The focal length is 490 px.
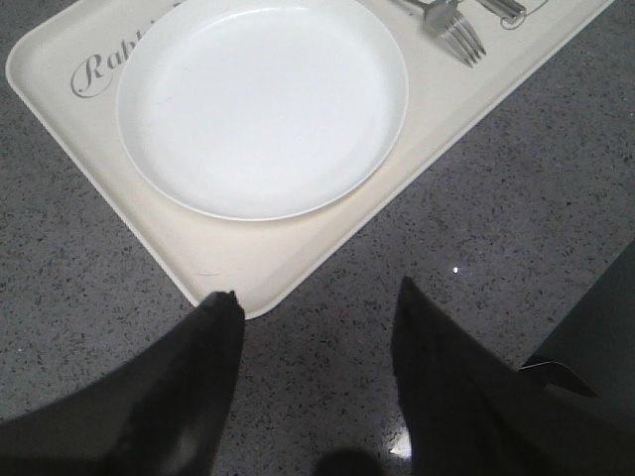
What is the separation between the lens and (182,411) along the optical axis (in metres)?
0.084

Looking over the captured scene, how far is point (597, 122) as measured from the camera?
1.026 ft

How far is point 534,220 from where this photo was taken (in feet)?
0.946

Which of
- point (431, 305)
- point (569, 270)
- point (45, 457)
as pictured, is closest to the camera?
point (45, 457)

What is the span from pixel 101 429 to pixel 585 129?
0.327 meters

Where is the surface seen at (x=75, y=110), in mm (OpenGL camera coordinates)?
(-165, 72, -334)

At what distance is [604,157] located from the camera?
303 mm

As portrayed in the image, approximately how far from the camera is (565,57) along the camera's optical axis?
1.096 feet

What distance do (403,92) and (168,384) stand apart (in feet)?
0.860

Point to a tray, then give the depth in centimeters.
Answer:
(239,273), 28.2 centimeters

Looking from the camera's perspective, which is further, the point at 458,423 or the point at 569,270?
the point at 569,270

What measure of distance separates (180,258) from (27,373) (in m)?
0.100

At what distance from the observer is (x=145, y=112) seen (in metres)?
0.323

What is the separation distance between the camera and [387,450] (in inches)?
9.59

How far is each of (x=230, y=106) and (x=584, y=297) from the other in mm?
245

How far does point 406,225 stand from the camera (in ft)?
0.954

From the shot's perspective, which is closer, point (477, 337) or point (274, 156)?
point (477, 337)

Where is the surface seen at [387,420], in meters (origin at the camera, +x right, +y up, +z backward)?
(0.035, -0.104, -0.249)

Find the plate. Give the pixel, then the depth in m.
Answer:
(263, 104), 0.325 m
